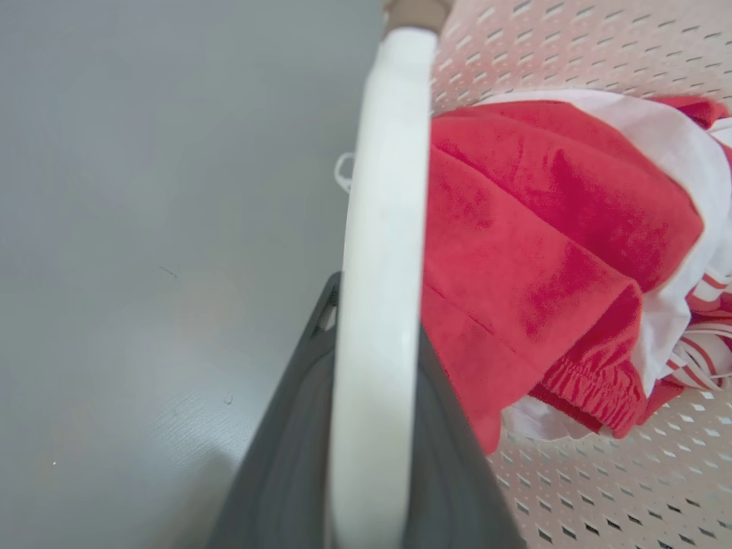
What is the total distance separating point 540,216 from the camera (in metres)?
0.144

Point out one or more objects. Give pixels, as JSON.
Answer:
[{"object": "white handle", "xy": [382, 229]}]

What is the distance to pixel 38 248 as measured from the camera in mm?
308

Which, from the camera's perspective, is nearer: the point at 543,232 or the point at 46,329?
the point at 543,232

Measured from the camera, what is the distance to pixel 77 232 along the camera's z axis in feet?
1.032

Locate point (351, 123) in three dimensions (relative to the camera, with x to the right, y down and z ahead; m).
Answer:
(-0.014, -0.150, 0.359)

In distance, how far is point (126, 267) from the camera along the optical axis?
1.075ft

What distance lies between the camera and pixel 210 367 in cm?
34.9

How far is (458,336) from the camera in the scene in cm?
12.4

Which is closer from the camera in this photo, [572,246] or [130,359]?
[572,246]

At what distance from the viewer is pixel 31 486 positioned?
0.299 meters

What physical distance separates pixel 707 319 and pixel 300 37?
0.384 m

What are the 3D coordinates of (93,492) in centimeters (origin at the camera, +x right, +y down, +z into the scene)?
(-23.8, 19.1, 30.9)

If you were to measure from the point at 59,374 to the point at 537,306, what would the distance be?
0.386m

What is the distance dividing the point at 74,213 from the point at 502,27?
0.360m

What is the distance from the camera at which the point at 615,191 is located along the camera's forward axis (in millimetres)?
139
